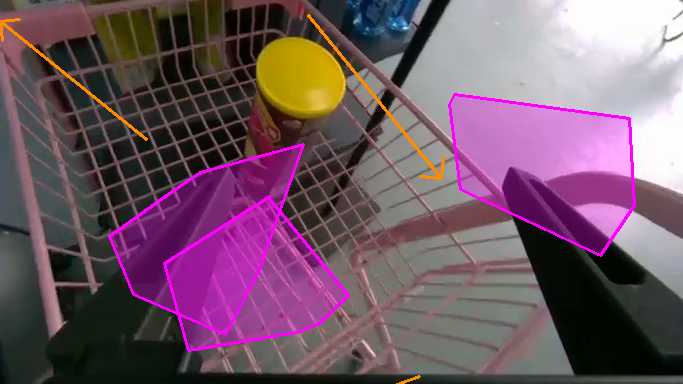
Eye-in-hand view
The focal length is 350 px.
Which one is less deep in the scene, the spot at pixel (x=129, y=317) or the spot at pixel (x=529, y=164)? Looks like the spot at pixel (x=129, y=317).
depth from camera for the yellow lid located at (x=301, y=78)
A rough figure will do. It's about 272 mm away.
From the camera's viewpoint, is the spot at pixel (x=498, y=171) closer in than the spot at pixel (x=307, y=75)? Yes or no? no
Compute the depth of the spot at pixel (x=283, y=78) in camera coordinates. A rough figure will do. Approximately 268 mm.
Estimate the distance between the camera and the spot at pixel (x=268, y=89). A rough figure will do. 261 mm from the camera.
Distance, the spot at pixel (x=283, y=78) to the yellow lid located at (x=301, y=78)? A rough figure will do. I get 14 mm.
